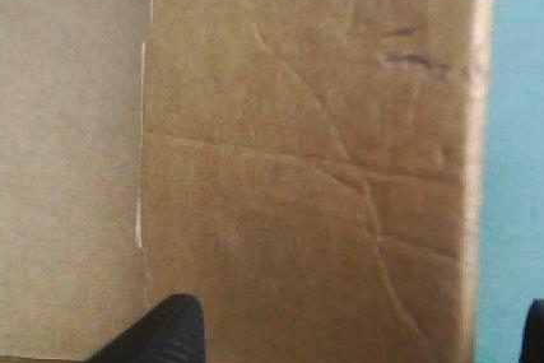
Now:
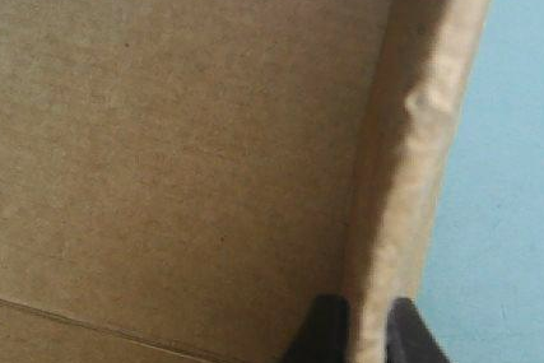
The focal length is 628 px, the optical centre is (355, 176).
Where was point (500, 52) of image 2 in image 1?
out of view
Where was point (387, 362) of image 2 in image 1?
on the gripper
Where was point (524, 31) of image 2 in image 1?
out of view
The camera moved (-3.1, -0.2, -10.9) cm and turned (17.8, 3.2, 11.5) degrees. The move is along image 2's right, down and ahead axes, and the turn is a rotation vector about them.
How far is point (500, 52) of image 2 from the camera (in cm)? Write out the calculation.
Match in image 1: out of view, so can't triangulate
Depth by eye ~ 34.7 cm
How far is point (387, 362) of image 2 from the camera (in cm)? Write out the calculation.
Match in image 1: it moves with the camera, so can't triangulate
Depth by eye ~ 9.4 cm
